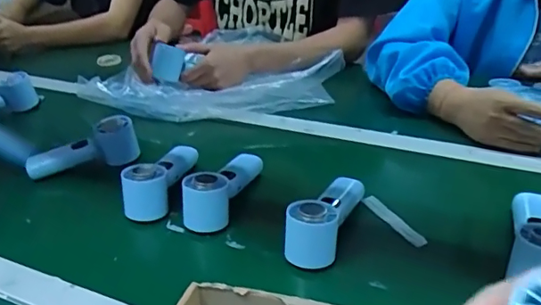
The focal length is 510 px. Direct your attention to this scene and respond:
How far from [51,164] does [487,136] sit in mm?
613

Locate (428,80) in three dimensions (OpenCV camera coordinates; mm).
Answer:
(247, -112, 822)

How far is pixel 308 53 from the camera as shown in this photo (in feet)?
3.421

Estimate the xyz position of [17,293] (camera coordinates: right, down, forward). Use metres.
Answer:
(-0.255, 0.142, 0.500)

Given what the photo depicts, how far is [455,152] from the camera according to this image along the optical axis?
28.76 inches

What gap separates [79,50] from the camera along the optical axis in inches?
52.02

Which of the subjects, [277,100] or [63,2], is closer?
[277,100]

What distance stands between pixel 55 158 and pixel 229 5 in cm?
61.0

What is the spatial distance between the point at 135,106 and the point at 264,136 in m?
0.233

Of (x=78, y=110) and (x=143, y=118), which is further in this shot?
(x=78, y=110)

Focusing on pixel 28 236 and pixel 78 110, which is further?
pixel 78 110

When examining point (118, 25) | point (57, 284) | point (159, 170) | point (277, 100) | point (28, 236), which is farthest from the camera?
point (118, 25)

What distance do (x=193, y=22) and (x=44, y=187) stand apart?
1.547m

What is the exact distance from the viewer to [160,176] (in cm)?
62.1

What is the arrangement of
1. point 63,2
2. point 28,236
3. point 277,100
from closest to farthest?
1. point 28,236
2. point 277,100
3. point 63,2

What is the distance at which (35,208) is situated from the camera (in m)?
0.756

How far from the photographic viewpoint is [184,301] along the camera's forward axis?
383 mm

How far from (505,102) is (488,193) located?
0.489ft

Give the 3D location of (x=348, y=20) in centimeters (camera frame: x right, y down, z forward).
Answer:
(15.9, -26.7, 106.1)

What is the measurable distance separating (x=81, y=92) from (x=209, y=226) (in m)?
0.515

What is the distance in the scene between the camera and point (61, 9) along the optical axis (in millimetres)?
1567

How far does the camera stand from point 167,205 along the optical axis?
62.9 cm

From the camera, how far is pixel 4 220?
2.467 ft
